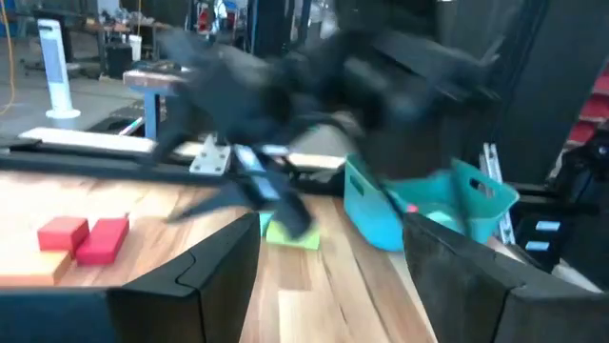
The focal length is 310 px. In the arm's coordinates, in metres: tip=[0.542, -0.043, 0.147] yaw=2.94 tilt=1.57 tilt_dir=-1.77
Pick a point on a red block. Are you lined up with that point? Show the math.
Red block: pixel (98, 249)
Where the gripper would land, going straight down: below the picture
Error right in the picture ≈ -0.190 m
Error up in the picture ≈ 0.148 m
Picture right, in the arm's axes = (cos(yaw), sin(yaw)) = (cos(2.94), sin(2.94)) = (-0.980, 0.200)
Picture up, in the arm's axes = (-sin(yaw), cos(yaw)) = (-0.200, -0.980)
Move = error right · picture right + error up · picture up = -0.190 · (-0.980, 0.200) + 0.148 · (-0.200, -0.980) = (0.157, -0.183) m
New position = tip + move = (0.542, -0.043) + (0.157, -0.183) = (0.699, -0.226) m
Length of the move = √(0.157² + (-0.183)²) = 0.241 m
Lined up (within 0.02 m)? 0.241 ≥ 0.02, so no
